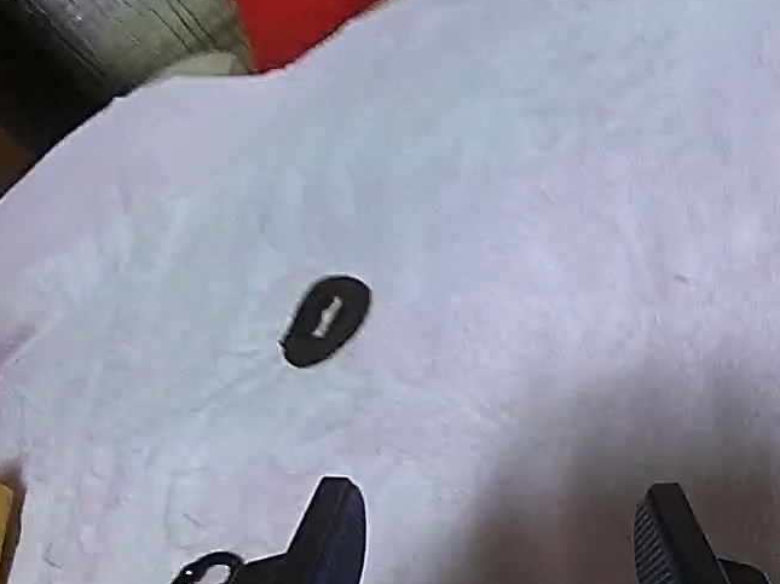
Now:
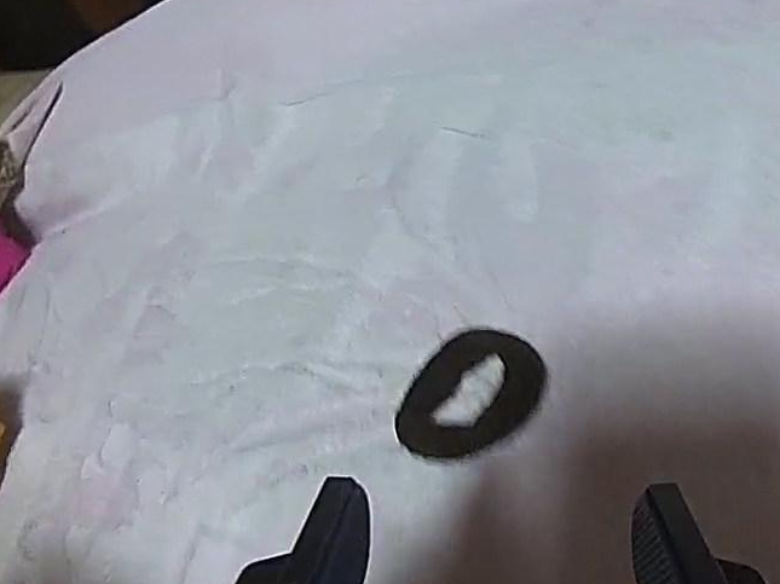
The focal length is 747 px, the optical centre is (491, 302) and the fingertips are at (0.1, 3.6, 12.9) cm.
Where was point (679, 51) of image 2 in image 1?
[440, 71]
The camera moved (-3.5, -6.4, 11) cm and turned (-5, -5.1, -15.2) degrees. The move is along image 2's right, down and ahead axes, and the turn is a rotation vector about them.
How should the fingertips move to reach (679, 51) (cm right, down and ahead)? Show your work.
Match in image 1: (440, 71)
Lens distortion: too large to triangulate
Depth ~ 31.9 cm
Right of the camera ~ 8.5 cm
Down from the camera ~ -11.4 cm
From the fingertips = (right, down, depth) - fingertips = (8.5, -11.4, 31.9) - (0.1, 3.6, 12.9) = (8.4, -15.0, 19.0) cm
Between the fingers? no
